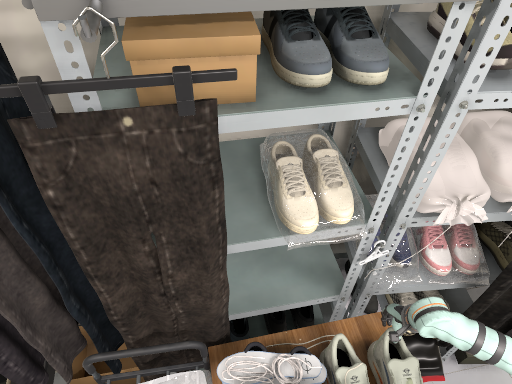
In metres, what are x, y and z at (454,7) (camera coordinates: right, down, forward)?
(0.296, -0.275, 0.547)

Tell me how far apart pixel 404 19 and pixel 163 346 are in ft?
3.268

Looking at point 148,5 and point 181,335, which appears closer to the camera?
point 148,5

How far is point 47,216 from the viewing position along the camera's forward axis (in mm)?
772

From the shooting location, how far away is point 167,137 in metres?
0.543

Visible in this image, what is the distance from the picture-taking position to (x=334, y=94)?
2.146 ft

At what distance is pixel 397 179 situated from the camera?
81.2 cm

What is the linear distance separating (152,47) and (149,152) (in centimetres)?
15.2

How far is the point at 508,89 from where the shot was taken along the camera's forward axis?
0.683 meters

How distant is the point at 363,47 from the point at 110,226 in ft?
1.835

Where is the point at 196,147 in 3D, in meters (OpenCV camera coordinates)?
(-0.091, -0.068, 0.565)

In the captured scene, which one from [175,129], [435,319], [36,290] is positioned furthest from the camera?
[36,290]

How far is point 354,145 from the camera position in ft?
4.107

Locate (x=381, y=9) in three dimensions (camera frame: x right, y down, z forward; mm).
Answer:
(336, -488, 984)

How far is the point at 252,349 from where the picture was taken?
3.317 feet

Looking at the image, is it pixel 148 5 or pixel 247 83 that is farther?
pixel 247 83

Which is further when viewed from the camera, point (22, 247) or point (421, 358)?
point (421, 358)

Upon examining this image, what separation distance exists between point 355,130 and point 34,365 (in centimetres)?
124.0

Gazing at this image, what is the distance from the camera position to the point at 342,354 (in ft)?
3.295

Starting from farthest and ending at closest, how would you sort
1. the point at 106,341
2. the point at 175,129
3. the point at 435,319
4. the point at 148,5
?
1. the point at 106,341
2. the point at 435,319
3. the point at 175,129
4. the point at 148,5

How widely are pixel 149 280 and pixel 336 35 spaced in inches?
24.77

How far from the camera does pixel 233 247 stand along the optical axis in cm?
87.3

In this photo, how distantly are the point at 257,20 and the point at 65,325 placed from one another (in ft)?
3.351
